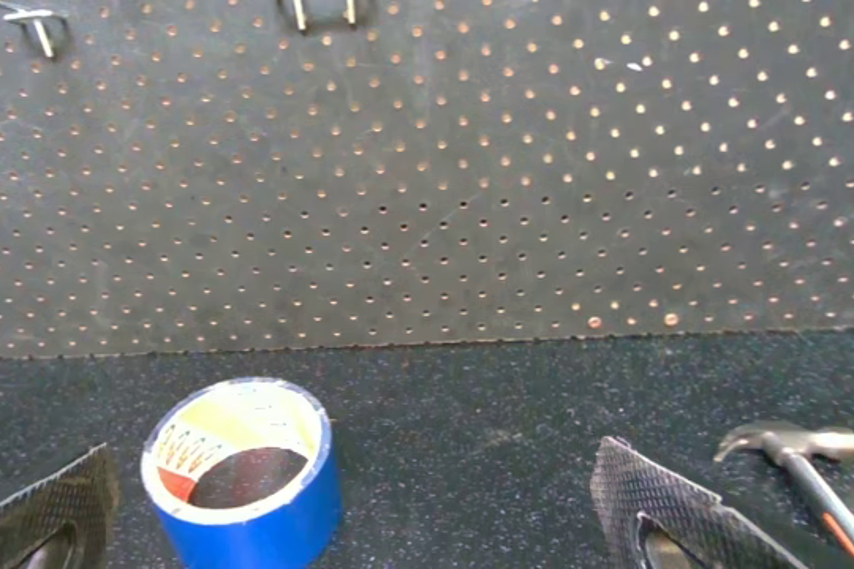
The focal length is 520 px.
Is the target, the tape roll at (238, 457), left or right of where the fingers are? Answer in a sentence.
Aligning the TCP with the tape roll at (238, 457) requires a shift to the left.
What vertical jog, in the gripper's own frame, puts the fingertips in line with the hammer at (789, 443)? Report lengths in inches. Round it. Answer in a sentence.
For the arm to point straight at the hammer at (789, 443), its up/down shift in the gripper's frame is 5 in down.
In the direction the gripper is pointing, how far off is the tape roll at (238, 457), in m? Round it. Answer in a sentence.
In the gripper's forward direction, the gap from the tips to the tape roll at (238, 457) measures 0.14 m.
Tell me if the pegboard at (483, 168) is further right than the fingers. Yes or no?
yes
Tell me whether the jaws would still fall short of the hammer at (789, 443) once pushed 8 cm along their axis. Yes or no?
yes
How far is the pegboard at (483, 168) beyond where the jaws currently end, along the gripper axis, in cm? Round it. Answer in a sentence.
The along-axis distance from the fingertips to the pegboard at (483, 168) works out to 24 cm.
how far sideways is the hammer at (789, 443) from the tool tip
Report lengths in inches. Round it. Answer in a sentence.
With respect to the gripper tips, the lateral displacement of the hammer at (789, 443) is 8 in to the right.
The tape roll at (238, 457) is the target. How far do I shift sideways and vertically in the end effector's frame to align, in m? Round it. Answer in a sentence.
To line the gripper up with the tape roll at (238, 457) in its own frame, it should move 0.07 m to the left and 0.15 m down.
